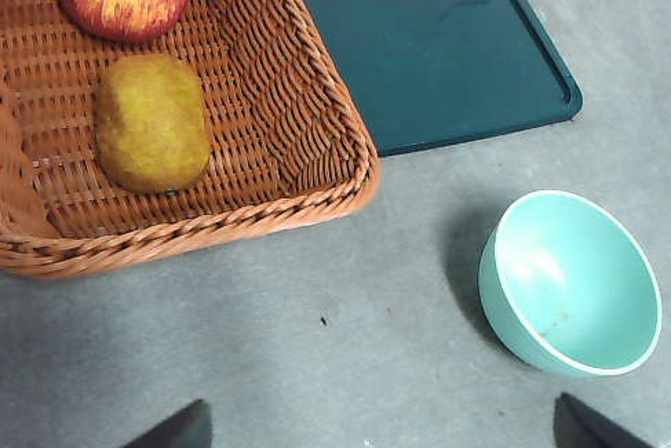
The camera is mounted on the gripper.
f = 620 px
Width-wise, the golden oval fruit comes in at 0.052 m.
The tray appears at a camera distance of 0.490 m.
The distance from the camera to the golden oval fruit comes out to 0.302 m.
